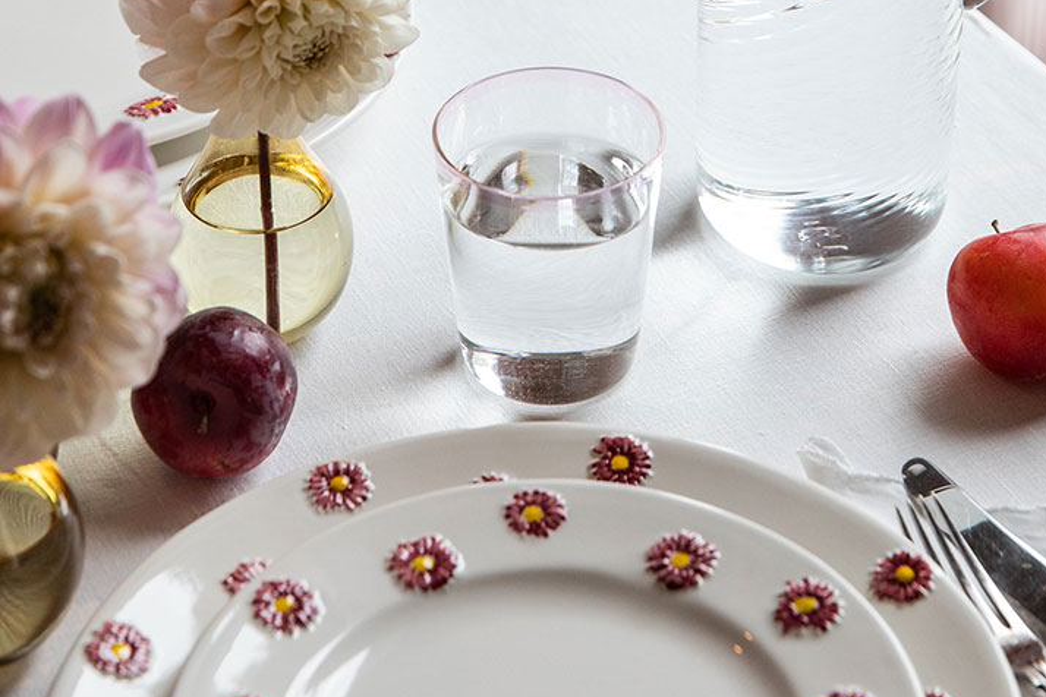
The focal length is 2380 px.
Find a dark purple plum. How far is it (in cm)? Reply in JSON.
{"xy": [217, 394], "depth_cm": 79.0}
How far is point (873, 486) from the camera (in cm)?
80.7
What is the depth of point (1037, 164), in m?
0.967
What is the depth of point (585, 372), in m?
0.845
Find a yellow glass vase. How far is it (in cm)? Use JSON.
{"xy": [254, 248], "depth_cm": 83.7}
